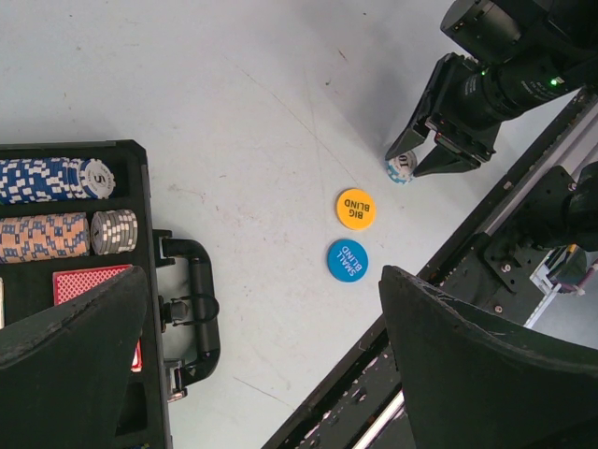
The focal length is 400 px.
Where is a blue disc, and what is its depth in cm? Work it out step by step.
Position in the image: (348, 259)
Edge pixels: (348, 239), (348, 282)
Size in pixels = 282 - 239 = 43 px
Actual size ≈ 4.9 cm
Depth = focal length · actual size / size in pixels = 400 · 4.9 / 43 = 45.6 cm
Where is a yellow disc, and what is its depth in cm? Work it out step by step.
Position in the image: (356, 210)
Edge pixels: (336, 209), (376, 209)
Size in pixels = 376 - 336 = 40 px
Actual size ≈ 5.0 cm
Depth = focal length · actual size / size in pixels = 400 · 5.0 / 40 = 50.0 cm
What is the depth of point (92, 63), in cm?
44.3
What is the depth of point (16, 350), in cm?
7.5
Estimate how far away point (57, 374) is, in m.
0.085
